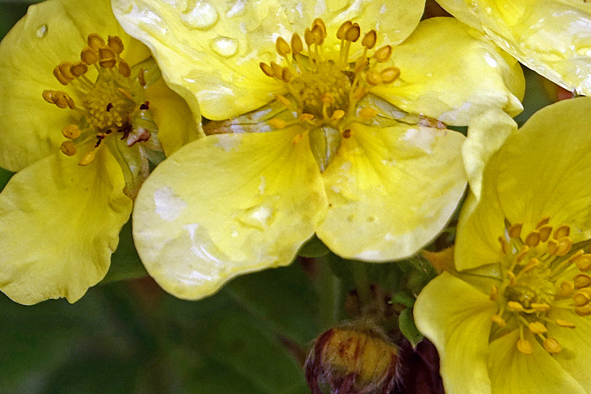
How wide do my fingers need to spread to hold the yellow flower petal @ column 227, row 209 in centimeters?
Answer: It measures about 1.2 centimetres.
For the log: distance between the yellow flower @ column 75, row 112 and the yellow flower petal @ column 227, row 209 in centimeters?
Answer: Looks like 1.4 centimetres.
